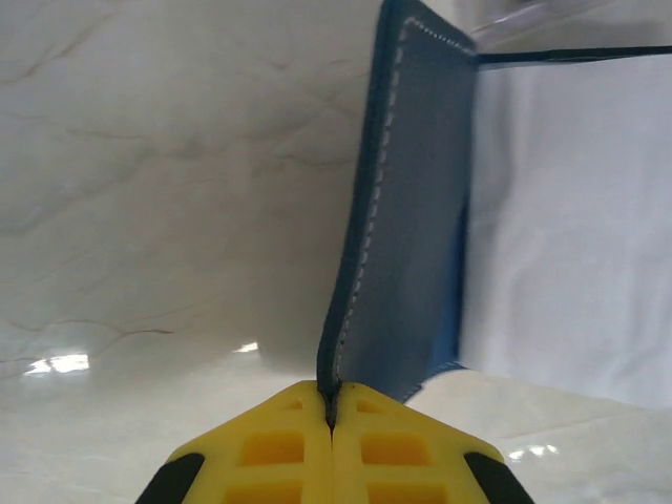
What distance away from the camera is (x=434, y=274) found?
11.8cm

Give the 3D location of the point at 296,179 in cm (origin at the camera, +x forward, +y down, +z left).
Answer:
(11.4, -2.1, 0.9)

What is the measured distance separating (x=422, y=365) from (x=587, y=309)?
0.160 feet

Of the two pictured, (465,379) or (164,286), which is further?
(465,379)

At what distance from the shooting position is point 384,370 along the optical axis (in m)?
0.11

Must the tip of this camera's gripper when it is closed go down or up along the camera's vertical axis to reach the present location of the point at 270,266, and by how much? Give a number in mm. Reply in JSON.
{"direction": "up", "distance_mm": 32}

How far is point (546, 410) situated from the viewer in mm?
173

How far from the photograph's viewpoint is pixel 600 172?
0.340ft

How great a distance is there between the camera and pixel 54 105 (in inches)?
3.60

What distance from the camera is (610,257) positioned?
0.350 ft

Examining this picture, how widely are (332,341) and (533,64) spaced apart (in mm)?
91

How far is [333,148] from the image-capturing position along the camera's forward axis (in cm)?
11.6

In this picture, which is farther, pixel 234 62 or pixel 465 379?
pixel 465 379

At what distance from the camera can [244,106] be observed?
106 mm

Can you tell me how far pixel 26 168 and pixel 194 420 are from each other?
0.08 metres

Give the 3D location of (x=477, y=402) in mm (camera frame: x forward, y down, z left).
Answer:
(157, 57, -56)

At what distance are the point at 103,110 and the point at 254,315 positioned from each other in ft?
0.21

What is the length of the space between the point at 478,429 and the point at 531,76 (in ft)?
0.42

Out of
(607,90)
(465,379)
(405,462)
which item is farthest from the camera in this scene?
(465,379)

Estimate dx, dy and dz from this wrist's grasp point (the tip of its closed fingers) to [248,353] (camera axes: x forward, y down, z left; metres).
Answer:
(0.028, -0.006, 0.025)

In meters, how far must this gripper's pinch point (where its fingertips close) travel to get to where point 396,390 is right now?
0.04

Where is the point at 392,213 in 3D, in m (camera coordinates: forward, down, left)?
(0.101, -0.010, -0.015)

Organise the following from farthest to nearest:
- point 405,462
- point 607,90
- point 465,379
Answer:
point 465,379
point 607,90
point 405,462

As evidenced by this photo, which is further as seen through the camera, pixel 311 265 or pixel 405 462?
pixel 311 265

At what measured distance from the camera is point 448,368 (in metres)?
0.14

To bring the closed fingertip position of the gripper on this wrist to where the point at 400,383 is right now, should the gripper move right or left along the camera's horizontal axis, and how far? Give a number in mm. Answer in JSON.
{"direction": "right", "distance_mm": 20}

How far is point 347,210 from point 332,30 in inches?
1.91
